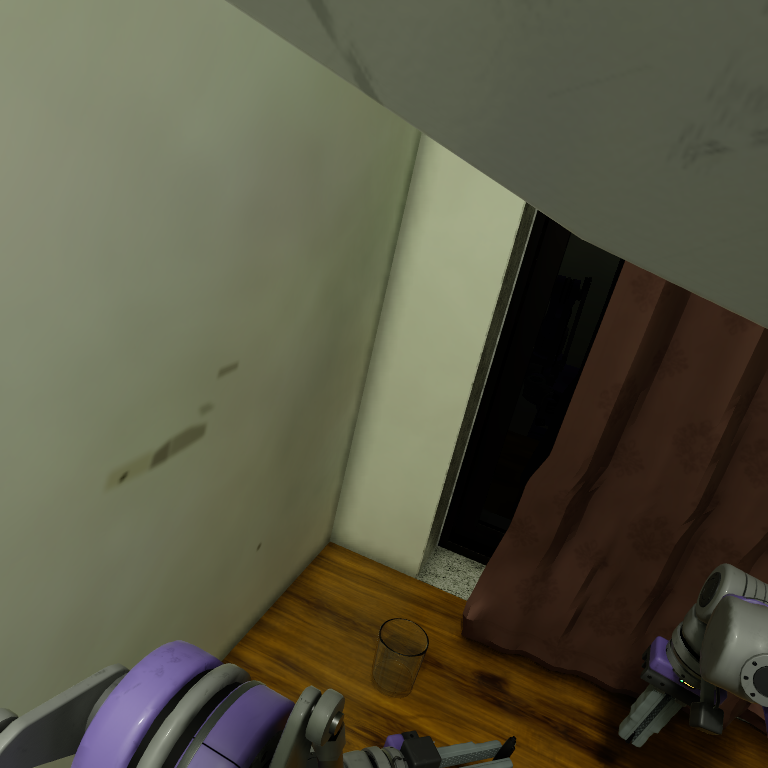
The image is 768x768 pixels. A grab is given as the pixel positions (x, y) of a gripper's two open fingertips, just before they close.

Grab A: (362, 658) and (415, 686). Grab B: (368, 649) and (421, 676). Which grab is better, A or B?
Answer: B

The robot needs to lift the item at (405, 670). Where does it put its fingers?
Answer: [[368, 653], [423, 674]]

